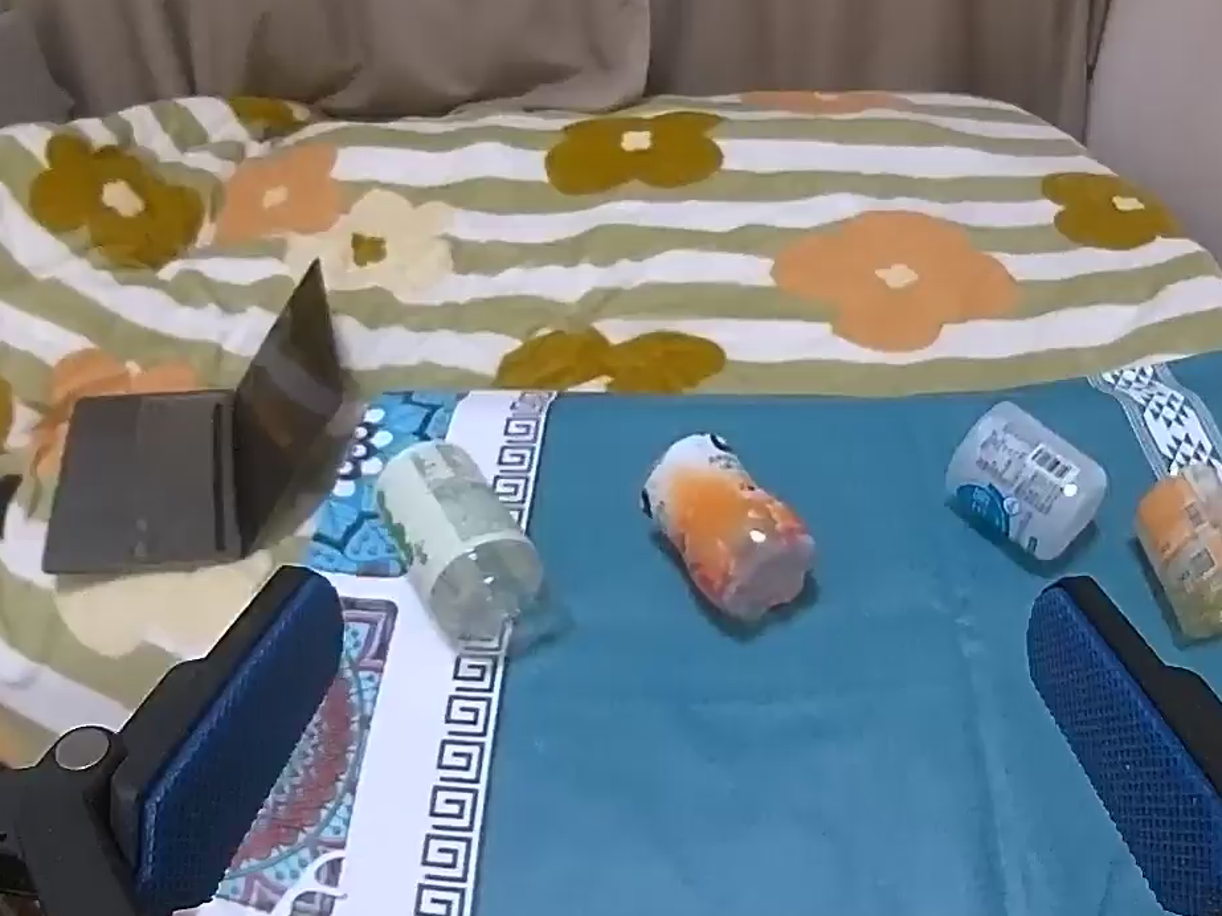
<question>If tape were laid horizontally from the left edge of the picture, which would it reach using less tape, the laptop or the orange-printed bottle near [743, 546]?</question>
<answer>The laptop</answer>
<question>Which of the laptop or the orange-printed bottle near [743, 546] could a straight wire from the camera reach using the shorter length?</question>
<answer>The orange-printed bottle</answer>
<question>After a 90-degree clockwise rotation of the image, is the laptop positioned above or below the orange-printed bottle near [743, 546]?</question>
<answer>Above</answer>
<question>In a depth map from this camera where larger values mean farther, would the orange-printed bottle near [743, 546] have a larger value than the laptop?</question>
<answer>No</answer>
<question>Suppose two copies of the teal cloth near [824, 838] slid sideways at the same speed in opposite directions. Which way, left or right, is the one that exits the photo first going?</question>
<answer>Right</answer>
